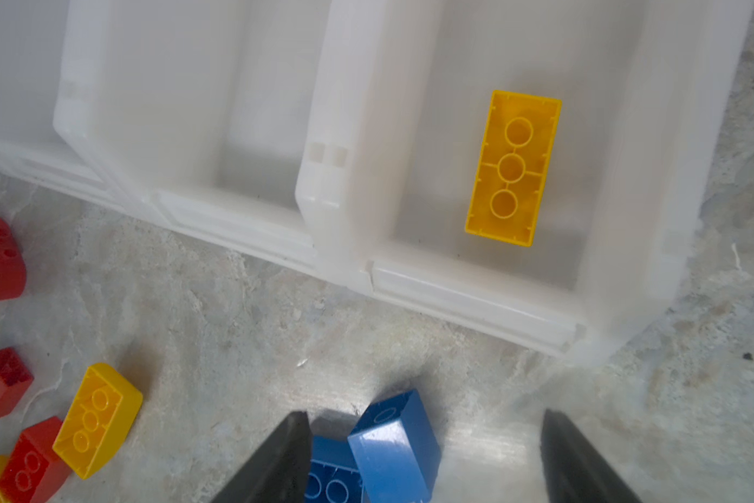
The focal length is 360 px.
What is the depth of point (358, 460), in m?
0.18
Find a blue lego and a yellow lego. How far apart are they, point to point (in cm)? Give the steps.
Blue lego: pixel (393, 442), depth ≈ 18.1 cm
Yellow lego: pixel (108, 401), depth ≈ 23.1 cm
Difference in the image plane ≈ 18.6 cm
Depth difference = 23.1 − 18.1 = 5.0 cm
Total distance = √(difference in the image plane² + depth difference²) = √(18.6² + 5.0²) = 19.3 cm
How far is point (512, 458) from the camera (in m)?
0.20
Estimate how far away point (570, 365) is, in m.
0.19
